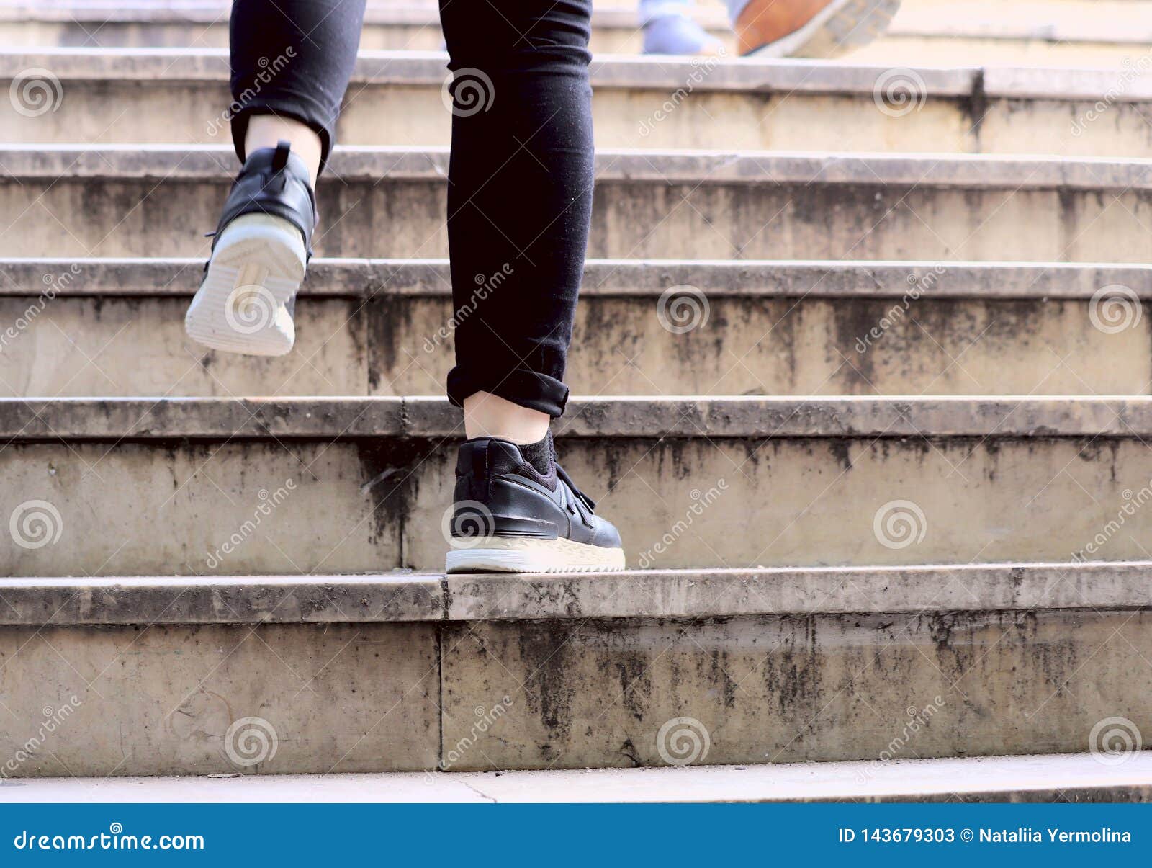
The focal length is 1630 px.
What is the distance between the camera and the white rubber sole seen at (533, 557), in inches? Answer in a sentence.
Seen from the camera, the white rubber sole seen at (533, 557) lies at a depth of 55.8 in.
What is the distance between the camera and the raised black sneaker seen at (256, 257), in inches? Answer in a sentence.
Seen from the camera, the raised black sneaker seen at (256, 257) lies at a depth of 49.3 in.
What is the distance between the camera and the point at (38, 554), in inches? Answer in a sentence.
Seen from the camera, the point at (38, 554) lies at a depth of 62.9 in.
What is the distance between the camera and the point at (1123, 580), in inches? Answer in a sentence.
Seen from the camera, the point at (1123, 580) lies at a depth of 56.4 in.
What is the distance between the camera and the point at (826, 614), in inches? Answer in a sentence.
Seen from the camera, the point at (826, 614) lies at a depth of 55.8 in.
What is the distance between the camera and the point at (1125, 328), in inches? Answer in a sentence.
Seen from the camera, the point at (1125, 328) lies at a depth of 72.9 in.
